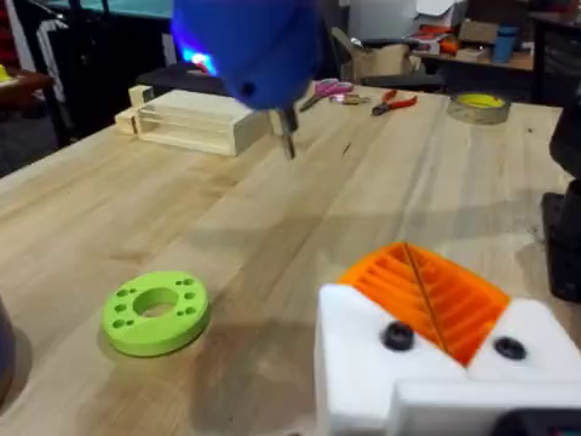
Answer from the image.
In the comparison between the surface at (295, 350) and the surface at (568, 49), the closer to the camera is the surface at (295, 350).
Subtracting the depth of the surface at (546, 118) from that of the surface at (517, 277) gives -35.6 cm.
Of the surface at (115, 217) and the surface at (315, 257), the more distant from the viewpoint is the surface at (115, 217).
